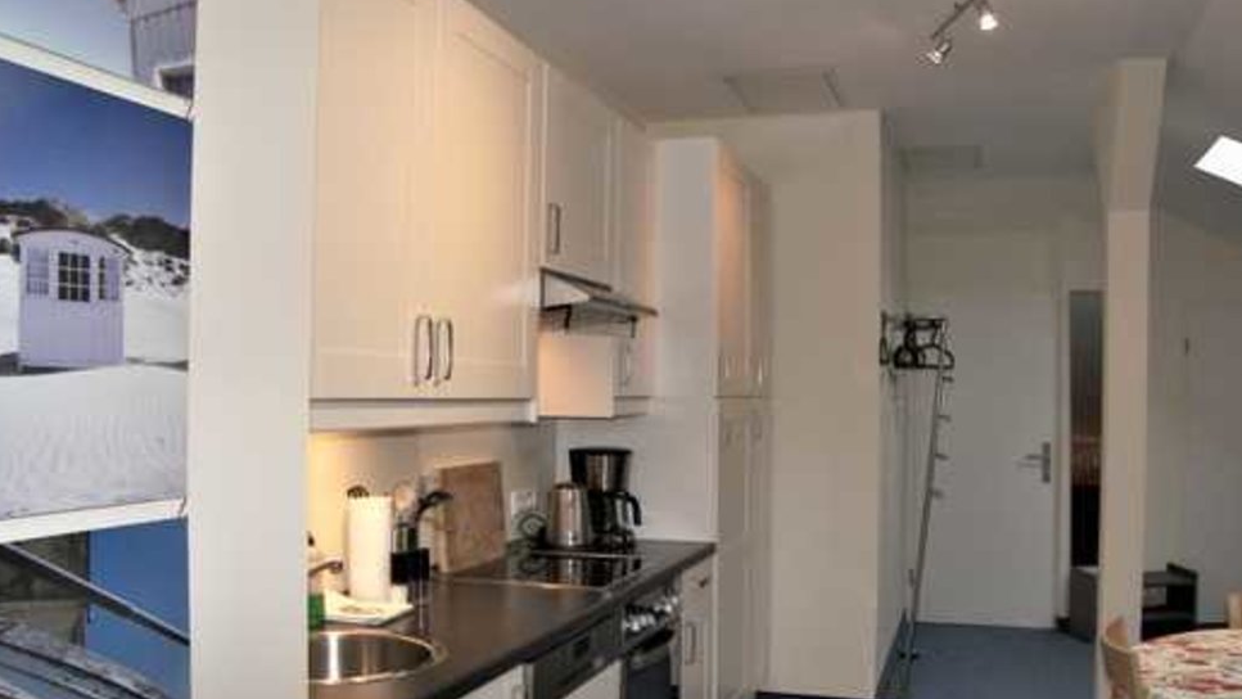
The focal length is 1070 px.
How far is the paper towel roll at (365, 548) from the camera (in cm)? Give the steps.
Edges: (369, 493), (366, 602)
True size ~ 27.4 cm
Apparent size = sqrt((369 - 366)**2 + (602 - 493)**2) = 109 px
Depth = focal length * true size / apparent size = 1070 * 27.4 / 109 = 269.0 cm
